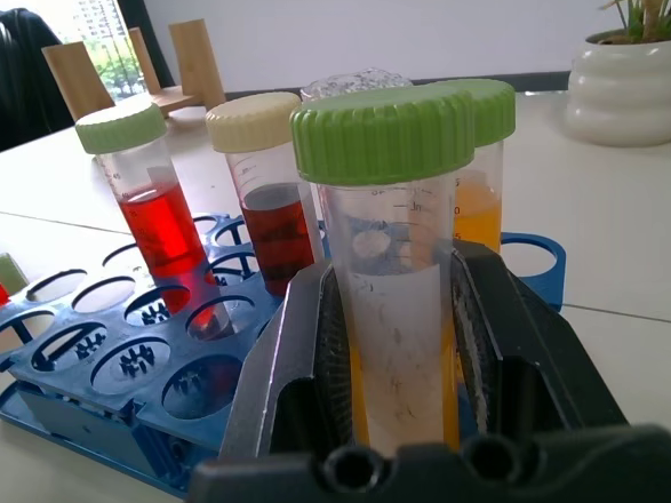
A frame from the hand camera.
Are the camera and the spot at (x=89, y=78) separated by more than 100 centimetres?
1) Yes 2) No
2
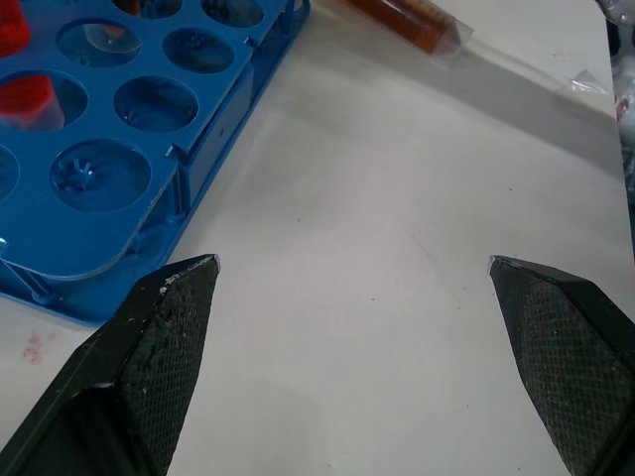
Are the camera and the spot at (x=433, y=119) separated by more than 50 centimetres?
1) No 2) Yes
1
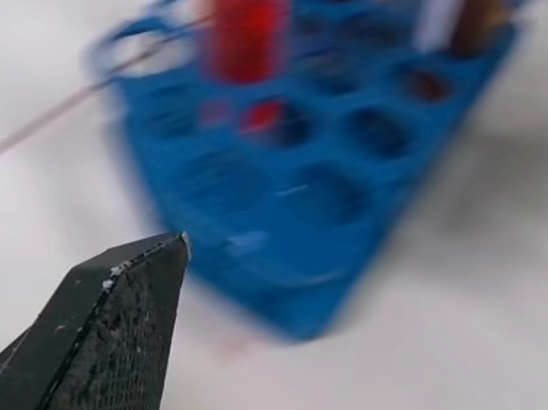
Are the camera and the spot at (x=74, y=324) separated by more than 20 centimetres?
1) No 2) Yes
1
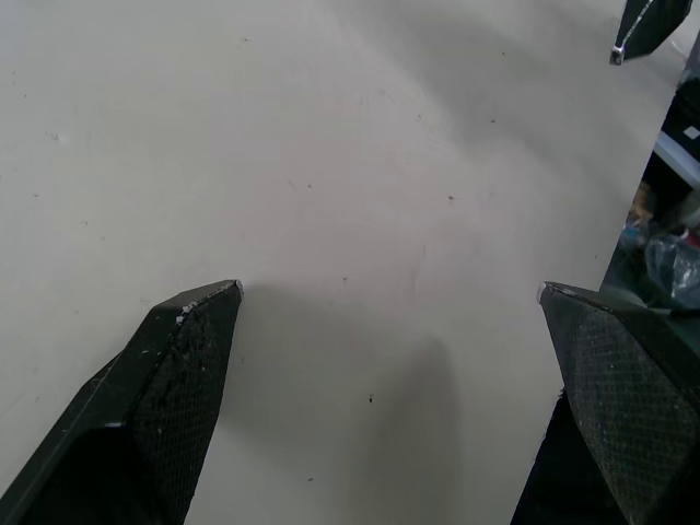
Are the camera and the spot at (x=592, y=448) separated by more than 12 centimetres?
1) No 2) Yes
1
